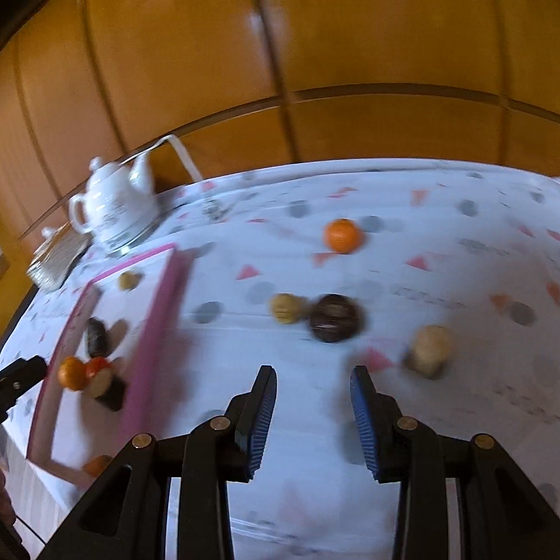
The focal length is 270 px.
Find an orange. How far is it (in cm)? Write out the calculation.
Pixel: (343, 237)
Edge pixels: (329, 223), (355, 249)
Span in the image = sqrt((355 - 329)^2 + (249 - 223)^2) = 37 px
Actual span ≈ 3.9 cm
Depth = focal length * actual span / span in the image = 270 * 3.9 / 37 = 28.5 cm
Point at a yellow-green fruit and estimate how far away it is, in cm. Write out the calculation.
Pixel: (286, 307)
Edge pixels: (270, 308), (304, 308)
Span in the image = 304 - 270 = 34 px
Actual span ≈ 2.9 cm
Depth = focal length * actual span / span in the image = 270 * 2.9 / 34 = 23.0 cm
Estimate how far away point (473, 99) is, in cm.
28.7
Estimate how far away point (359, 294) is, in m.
0.245
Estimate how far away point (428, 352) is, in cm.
16.8
